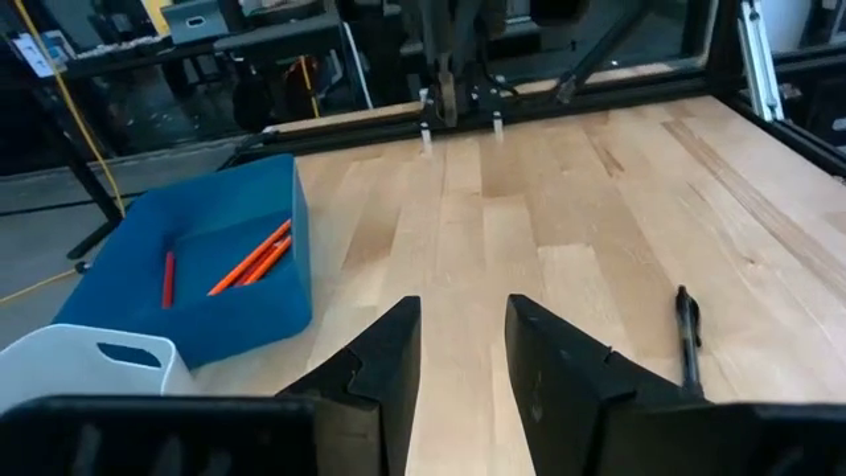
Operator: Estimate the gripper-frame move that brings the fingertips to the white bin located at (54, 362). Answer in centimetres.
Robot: 26.9 centimetres left, 12.4 centimetres down and 15.0 centimetres forward
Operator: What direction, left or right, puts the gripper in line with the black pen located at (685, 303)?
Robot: Right
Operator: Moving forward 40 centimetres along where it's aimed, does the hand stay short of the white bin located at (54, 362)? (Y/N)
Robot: N
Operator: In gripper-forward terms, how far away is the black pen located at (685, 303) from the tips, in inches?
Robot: 6.7 inches
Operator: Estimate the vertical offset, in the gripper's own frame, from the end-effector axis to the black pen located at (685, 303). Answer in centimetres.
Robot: 8.7 centimetres down
